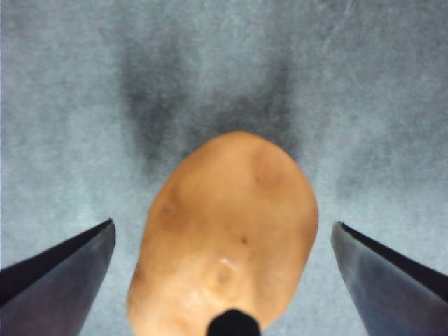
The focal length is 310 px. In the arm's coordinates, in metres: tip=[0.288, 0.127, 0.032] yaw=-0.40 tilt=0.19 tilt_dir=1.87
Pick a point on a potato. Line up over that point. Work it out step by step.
Potato: at (227, 232)
Where the gripper would land: (229, 227)
Error right in the image ≈ 0.002 m
Error up in the image ≈ 0.012 m
Image right, in the arm's axes = (cos(yaw), sin(yaw)) = (cos(-0.40), sin(-0.40)) = (0.921, -0.389)
Image up, in the arm's axes = (-sin(yaw), cos(yaw)) = (0.389, 0.921)
Move = error right · image right + error up · image up = 0.002 · (0.921, -0.389) + 0.012 · (0.389, 0.921) = (0.007, 0.010) m
New position = tip + move = (0.288, 0.127) + (0.007, 0.010) = (0.295, 0.137) m
Length of the move = √(0.007² + 0.010²) = 0.012 m
Already lined up (within 0.02 m)? 0.012 < 0.02, so yes
